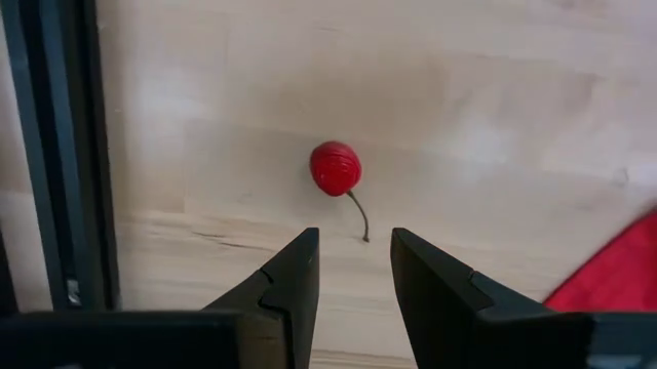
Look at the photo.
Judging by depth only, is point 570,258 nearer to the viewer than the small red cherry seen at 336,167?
nope

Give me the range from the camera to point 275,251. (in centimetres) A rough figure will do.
Around 17 centimetres.

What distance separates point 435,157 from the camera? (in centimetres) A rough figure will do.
Depth: 15 centimetres.

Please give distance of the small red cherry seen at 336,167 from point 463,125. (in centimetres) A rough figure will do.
About 6 centimetres.

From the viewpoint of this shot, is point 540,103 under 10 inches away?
yep

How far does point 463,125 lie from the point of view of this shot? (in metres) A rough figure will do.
Somewhere near 0.15 metres.

